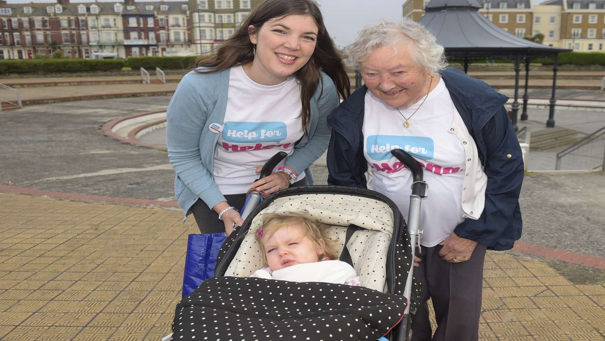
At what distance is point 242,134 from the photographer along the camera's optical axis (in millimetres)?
2514

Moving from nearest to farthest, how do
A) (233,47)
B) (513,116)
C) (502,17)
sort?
(233,47) < (513,116) < (502,17)

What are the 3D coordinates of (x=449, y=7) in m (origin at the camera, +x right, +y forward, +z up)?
(5.43, 17.41, 6.01)

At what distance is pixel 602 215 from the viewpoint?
229 inches

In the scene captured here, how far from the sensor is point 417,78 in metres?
2.15

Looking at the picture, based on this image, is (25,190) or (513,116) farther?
(513,116)

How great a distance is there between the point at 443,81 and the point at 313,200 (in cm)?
88

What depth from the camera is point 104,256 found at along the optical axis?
4.51m

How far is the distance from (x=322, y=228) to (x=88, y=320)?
1.96 meters

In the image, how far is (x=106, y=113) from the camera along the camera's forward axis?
18328 mm

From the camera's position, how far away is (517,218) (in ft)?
7.88

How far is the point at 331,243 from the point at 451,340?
0.87 meters

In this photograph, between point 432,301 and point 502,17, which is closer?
point 432,301

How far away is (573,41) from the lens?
76.9m

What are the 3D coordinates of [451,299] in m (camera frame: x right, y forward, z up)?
(0.79, 2.50, -0.68)

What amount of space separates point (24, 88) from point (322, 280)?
94.1ft

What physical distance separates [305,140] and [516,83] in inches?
630

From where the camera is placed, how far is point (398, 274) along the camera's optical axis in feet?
6.72

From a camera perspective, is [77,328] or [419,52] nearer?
[419,52]

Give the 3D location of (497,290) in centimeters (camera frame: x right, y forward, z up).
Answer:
(156, 378, -96)

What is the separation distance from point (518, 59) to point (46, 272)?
16003 millimetres

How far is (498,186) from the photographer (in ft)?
7.37

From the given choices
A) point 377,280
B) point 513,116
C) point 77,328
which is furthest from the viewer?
point 513,116
